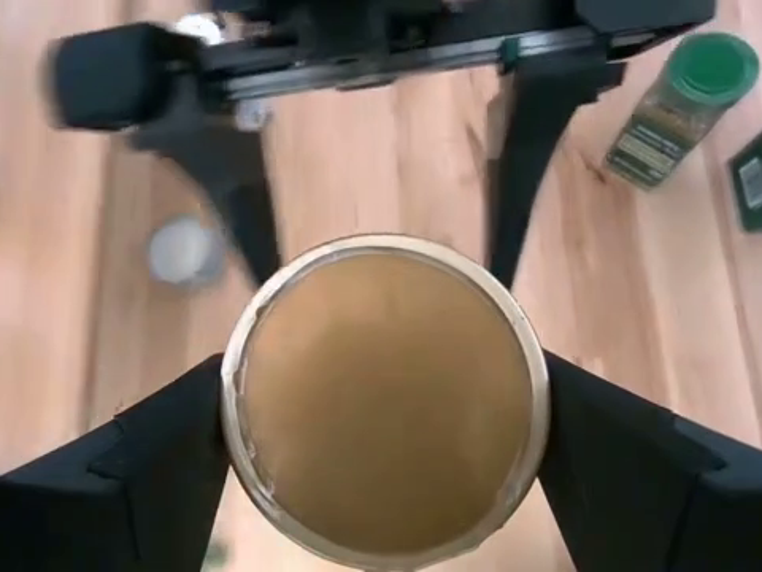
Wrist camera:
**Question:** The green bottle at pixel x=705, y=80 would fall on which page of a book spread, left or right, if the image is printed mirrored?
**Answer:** left

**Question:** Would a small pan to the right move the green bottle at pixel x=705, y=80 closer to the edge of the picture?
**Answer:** no

